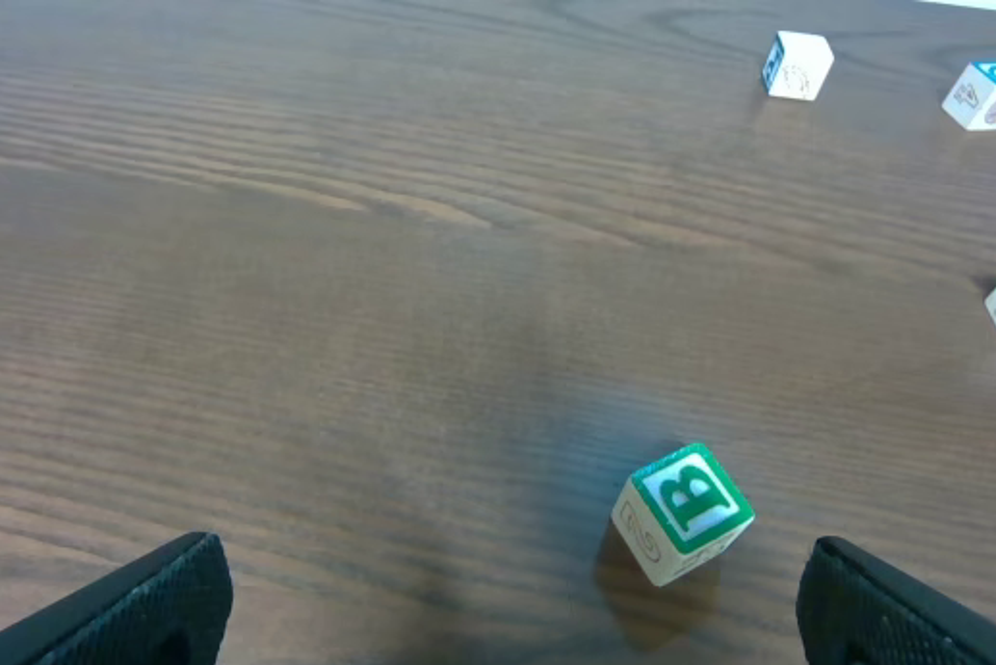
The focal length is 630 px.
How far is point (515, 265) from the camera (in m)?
0.290
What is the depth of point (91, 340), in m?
0.248
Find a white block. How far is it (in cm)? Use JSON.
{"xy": [802, 56], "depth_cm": 38.0}
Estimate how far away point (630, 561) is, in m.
0.210
